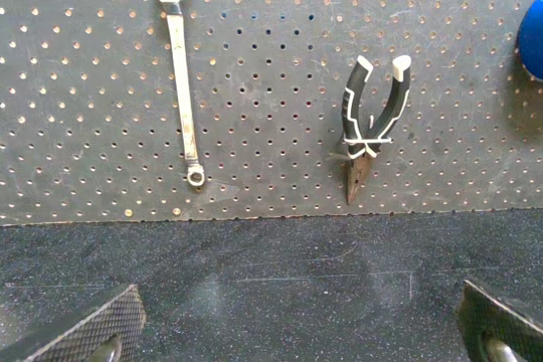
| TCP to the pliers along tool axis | 225 mm |
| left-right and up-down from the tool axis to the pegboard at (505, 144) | right 221 mm and down 50 mm |
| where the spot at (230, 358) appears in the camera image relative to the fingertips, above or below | below |
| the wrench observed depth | 349 mm |
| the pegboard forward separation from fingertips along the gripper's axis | 288 mm |
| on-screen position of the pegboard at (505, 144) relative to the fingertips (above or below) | above |
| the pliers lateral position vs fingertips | right 54 mm |
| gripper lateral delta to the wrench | left 117 mm |
